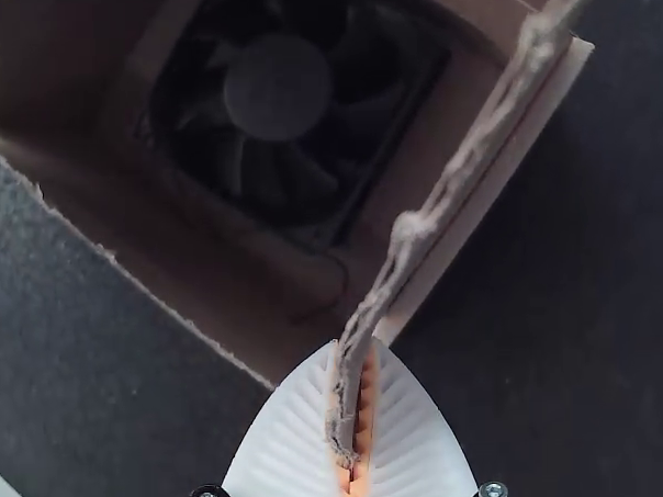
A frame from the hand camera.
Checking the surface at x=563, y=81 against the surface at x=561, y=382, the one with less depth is the surface at x=563, y=81.
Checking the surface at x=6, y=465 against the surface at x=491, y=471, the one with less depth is the surface at x=491, y=471.
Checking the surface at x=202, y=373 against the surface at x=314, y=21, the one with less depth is the surface at x=314, y=21.
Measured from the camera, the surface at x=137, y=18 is 23.8 centimeters away.
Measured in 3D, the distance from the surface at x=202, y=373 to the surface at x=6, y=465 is 16.9 centimeters.
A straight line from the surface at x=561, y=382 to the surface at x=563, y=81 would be 14.0 centimeters long.
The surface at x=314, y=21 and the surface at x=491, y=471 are 19.9 centimeters apart.
